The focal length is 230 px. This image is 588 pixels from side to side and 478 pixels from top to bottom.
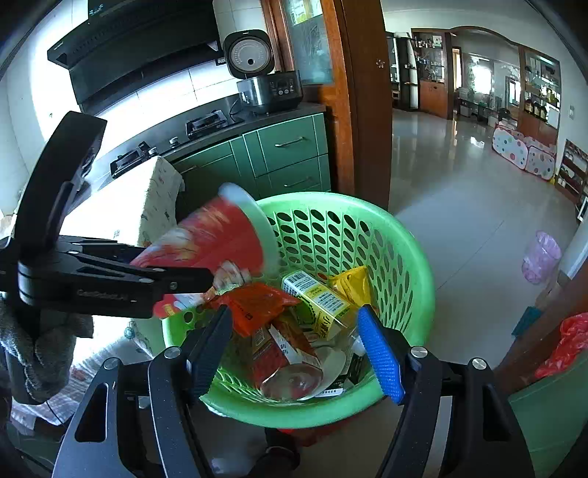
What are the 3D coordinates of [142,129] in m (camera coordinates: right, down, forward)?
(-0.900, -0.718, 0.982)

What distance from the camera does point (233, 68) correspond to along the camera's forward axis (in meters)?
0.857

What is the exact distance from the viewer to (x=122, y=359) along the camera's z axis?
0.171m

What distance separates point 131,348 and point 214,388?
0.110 metres

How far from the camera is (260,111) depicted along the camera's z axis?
0.889 m

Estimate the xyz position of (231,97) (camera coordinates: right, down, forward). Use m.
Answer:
(-0.375, -0.929, 1.118)

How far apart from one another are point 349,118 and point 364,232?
816 millimetres

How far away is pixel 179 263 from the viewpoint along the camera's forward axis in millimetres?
152

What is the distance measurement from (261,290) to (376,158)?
3.368 ft

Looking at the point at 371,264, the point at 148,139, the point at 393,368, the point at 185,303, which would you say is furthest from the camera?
the point at 148,139

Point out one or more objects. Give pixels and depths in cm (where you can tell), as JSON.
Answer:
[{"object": "yellow packet", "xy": [349, 283], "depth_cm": 29.9}, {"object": "yellow-green carton", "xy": [320, 302], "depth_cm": 29.1}, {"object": "clear bottle", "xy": [294, 379]}, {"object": "cup", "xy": [217, 243], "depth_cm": 16.3}, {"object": "red wrapper", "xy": [254, 305], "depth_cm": 26.0}]

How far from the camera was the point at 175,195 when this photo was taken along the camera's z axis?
0.656 meters

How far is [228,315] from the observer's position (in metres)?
0.104

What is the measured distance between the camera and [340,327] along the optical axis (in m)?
0.271

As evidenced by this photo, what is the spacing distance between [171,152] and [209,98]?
23.61 inches

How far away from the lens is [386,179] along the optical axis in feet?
3.799

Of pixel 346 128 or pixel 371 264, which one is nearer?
pixel 371 264

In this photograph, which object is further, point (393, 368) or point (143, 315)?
point (143, 315)
